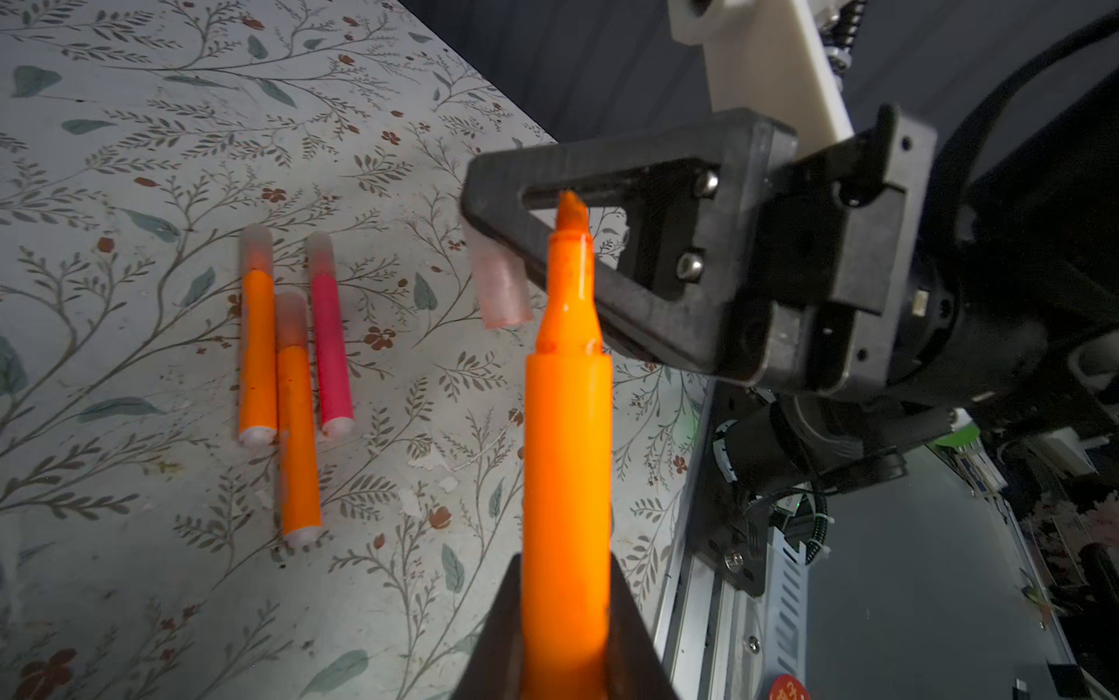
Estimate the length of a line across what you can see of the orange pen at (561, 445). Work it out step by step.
True size: about 1.5 cm
Edges: (524, 445), (612, 446)
Size in pixels = sqrt((612 - 524)^2 + (446 - 445)^2) = 88 px
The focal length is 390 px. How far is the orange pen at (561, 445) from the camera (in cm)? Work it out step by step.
Depth = focal length * true size / size in pixels = 390 * 1.5 / 88 = 6.6 cm
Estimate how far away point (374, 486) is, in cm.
21.7
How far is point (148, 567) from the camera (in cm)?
16.2
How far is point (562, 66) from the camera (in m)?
0.52
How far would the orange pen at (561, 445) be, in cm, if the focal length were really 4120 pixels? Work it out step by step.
Depth = focal length * true size / size in pixels = 4120 * 1.5 / 88 = 70.2 cm
